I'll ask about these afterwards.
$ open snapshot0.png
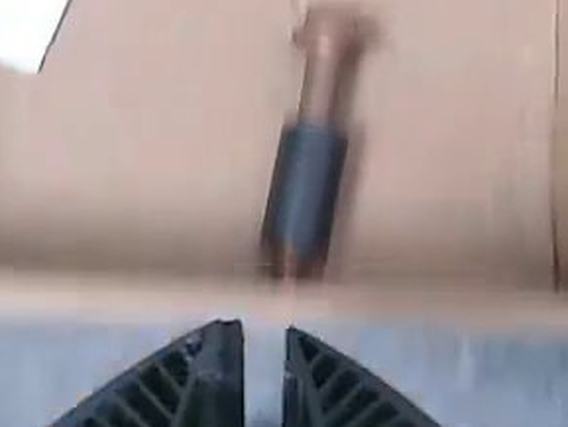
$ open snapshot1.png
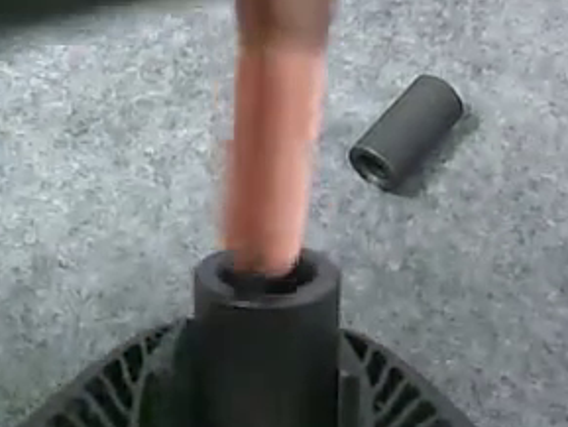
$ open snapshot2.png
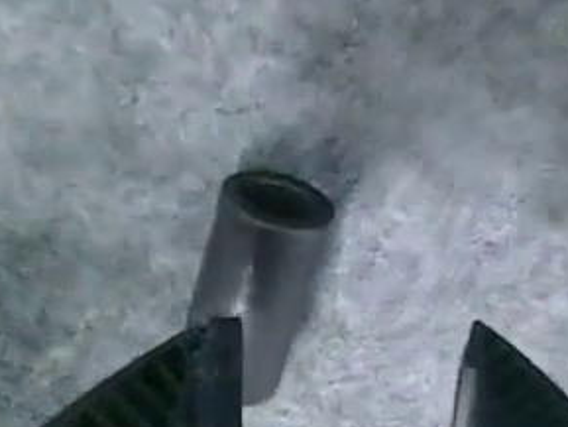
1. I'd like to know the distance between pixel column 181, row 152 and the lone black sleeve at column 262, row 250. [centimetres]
About 2.3 centimeters.
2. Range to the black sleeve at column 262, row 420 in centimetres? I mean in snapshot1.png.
About 11.0 centimeters.
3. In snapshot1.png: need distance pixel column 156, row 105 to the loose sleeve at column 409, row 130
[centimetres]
About 8.4 centimeters.
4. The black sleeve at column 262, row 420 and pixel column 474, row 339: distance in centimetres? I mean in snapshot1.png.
About 13.9 centimeters.
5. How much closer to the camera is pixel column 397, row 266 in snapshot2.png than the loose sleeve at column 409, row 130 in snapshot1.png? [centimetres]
10.5 centimeters.
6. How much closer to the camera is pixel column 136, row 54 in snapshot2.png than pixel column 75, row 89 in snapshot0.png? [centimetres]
10.7 centimeters.
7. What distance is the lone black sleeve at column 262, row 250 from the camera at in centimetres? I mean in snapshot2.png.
About 12.9 centimeters.
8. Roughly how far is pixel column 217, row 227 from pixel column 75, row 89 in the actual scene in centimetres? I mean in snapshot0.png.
About 5.3 centimeters.
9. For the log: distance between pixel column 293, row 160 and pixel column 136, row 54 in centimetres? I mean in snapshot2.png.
About 2.9 centimeters.
